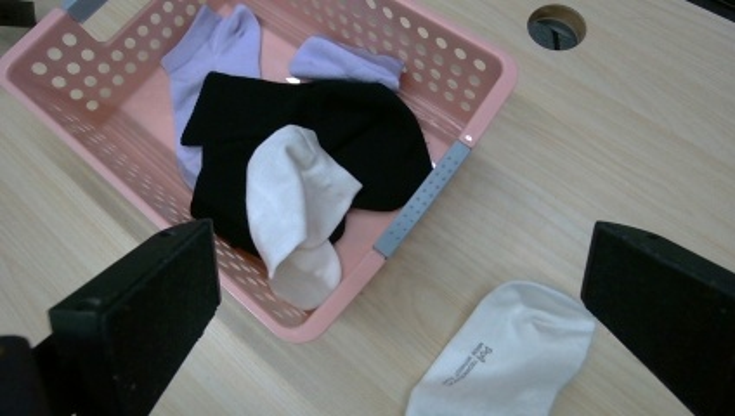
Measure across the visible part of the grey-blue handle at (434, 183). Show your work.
Physical size: about 7.8 cm
Edge pixels: (381, 251), (465, 144)
Apparent size = sqrt((465 - 381)^2 + (251 - 144)^2) = 136 px
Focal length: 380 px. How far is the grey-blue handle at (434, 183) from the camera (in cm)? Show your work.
Depth = focal length * physical size / apparent size = 380 * 7.8 / 136 = 21.8 cm
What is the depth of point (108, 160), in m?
0.25
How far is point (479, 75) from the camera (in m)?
0.25
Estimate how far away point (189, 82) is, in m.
0.33
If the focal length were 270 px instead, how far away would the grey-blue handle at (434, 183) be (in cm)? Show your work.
Depth = focal length * physical size / apparent size = 270 * 7.8 / 136 = 15.5 cm
